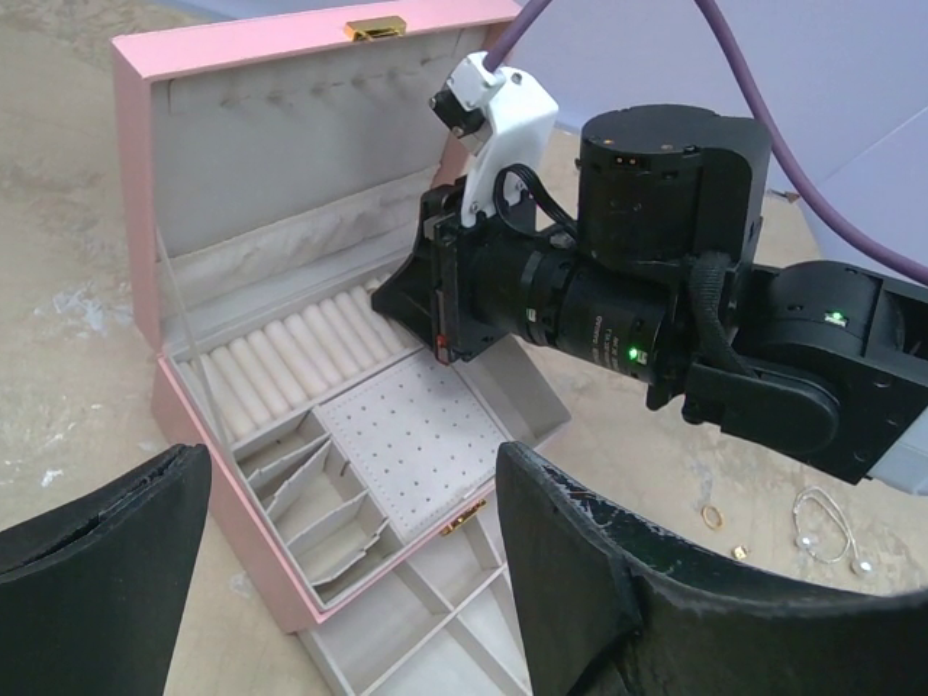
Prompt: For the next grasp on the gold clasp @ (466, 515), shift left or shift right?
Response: right

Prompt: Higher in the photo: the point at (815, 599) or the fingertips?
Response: the fingertips

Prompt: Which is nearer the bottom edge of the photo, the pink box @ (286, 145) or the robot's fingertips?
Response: the robot's fingertips

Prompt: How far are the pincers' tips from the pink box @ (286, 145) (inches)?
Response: 8.7 inches

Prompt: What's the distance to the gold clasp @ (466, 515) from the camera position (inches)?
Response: 15.0 inches

